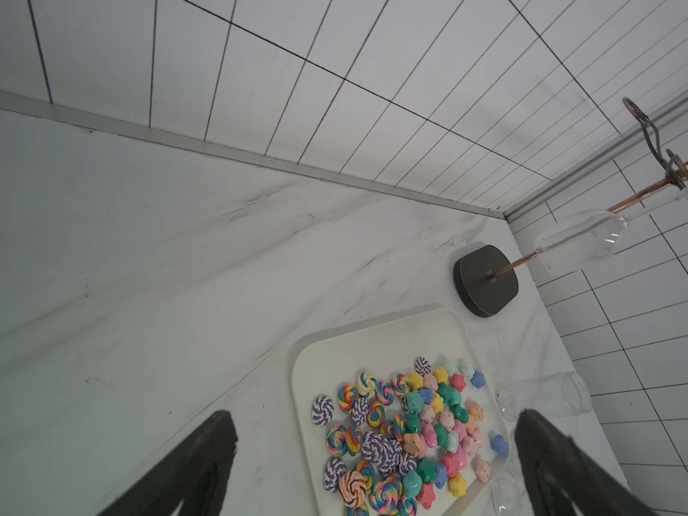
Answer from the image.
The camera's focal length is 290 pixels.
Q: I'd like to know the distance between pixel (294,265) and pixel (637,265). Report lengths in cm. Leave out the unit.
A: 76.3
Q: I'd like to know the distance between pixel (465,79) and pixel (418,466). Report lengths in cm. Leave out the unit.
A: 46.6
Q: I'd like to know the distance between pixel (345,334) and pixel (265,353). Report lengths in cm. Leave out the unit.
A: 9.3
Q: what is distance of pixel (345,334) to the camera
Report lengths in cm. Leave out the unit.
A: 34.8
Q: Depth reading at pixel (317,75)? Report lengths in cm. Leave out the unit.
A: 34.2
